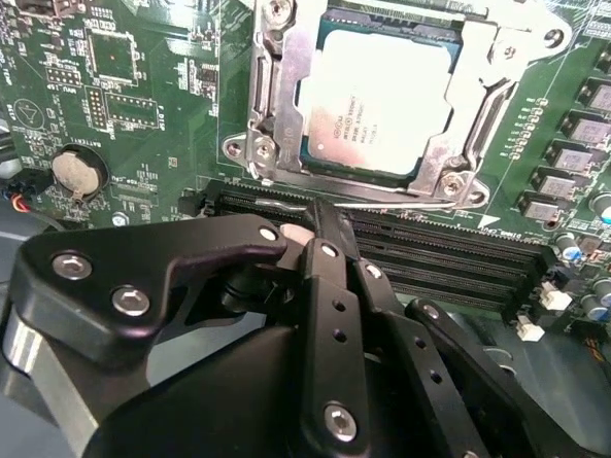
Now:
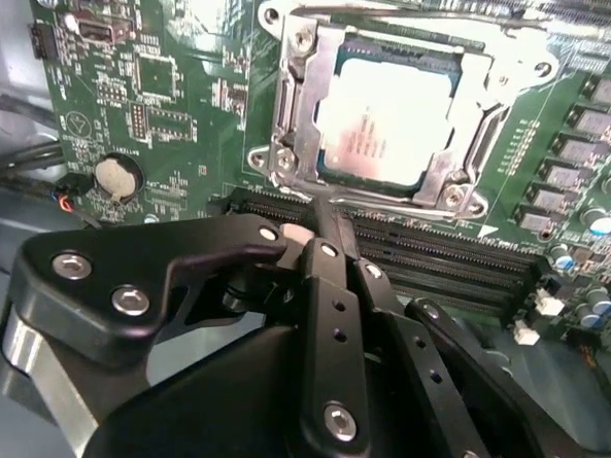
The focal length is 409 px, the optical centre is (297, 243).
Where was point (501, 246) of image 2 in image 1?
[503, 237]
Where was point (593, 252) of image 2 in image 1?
[602, 241]
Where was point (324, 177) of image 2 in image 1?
[308, 167]
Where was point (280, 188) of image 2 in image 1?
[260, 180]
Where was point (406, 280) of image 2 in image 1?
[401, 276]
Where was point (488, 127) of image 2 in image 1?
[492, 106]
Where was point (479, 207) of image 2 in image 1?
[480, 195]
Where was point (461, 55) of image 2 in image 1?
[461, 23]
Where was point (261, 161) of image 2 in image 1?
[237, 150]
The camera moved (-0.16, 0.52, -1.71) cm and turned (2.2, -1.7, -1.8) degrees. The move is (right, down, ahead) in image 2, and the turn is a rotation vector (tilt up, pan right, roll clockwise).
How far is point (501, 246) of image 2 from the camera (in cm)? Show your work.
Same point in image 1: (503, 237)
Lens distortion: small
Without the rotation = (503, 237) rotated by (-2.2, 1.7, 1.8) degrees = (518, 260)
Shift in x = 518 - 501 = 17 px
Pixels from centre = 518 - 297 = 221 px
Depth = (focal length · move right - pixels from centre · move ahead) / shift = (409 · (-0.16) - 221 · (-1.71)) / 17 = (-65.44 - (-377.91)) / 17 = 312.47 / 17 = 18.4 cm
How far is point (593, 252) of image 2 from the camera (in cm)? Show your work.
Same point in image 1: (602, 241)
Lens distortion: small
Without the rotation = (602, 241) rotated by (-2.2, 1.7, 1.8) degrees = (621, 267)
Shift in x = 621 - 593 = 28 px
Pixels from centre = 621 - 297 = 324 px
Depth = (focal length · move right - pixels from centre · move ahead) / shift = (409 · (-0.16) - 324 · (-1.71)) / 28 = (-65.44 - (-554.04)) / 28 = 488.6 / 28 = 17.4 cm
